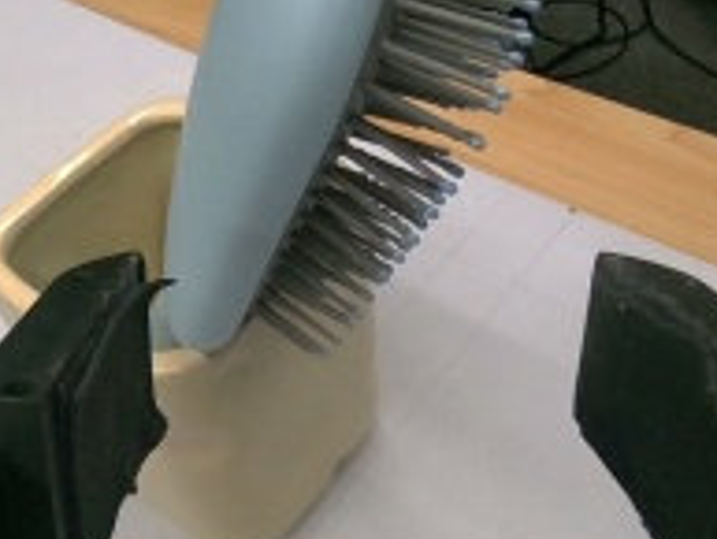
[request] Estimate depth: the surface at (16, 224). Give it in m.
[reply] 0.206 m
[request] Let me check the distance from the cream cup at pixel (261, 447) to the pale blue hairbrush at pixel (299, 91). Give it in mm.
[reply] 128 mm
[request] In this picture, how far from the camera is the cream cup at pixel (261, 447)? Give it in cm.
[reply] 20.9 cm
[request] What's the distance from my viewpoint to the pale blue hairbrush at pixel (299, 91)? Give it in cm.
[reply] 10.4 cm
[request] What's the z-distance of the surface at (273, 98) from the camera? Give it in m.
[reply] 0.106 m
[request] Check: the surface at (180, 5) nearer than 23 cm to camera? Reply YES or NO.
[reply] NO
